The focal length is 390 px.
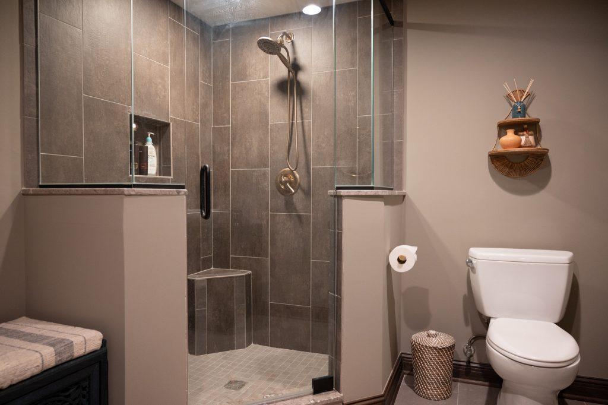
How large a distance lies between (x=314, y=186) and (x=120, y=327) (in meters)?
1.10

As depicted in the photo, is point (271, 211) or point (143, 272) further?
point (271, 211)

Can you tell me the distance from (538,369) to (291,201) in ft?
4.51

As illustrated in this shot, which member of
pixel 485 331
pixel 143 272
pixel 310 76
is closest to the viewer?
pixel 143 272

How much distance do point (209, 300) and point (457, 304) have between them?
5.02 feet

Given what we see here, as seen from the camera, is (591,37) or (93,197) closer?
(93,197)

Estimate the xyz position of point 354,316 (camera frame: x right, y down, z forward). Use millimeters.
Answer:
(250, 566, 1921)

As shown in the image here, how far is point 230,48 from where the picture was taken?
207cm

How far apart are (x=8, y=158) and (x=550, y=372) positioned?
98.4 inches

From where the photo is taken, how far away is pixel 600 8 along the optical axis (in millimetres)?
2119

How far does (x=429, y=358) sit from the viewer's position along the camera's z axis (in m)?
2.16

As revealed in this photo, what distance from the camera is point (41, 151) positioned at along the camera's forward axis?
5.73 feet

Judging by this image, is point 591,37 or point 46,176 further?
point 591,37

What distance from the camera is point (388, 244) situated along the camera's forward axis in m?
2.08

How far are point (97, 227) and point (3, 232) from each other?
513 millimetres

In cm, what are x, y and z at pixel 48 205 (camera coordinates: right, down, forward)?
(-108, 1, 163)

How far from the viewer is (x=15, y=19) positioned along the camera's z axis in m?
1.67

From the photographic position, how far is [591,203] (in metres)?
2.16

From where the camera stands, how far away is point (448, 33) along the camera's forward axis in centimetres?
238

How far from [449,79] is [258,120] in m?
1.22

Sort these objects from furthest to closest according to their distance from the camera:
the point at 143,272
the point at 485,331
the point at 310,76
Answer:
1. the point at 485,331
2. the point at 310,76
3. the point at 143,272

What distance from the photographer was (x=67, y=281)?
1.57 metres

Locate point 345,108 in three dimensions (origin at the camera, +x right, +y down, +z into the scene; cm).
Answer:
(21, -47, 192)
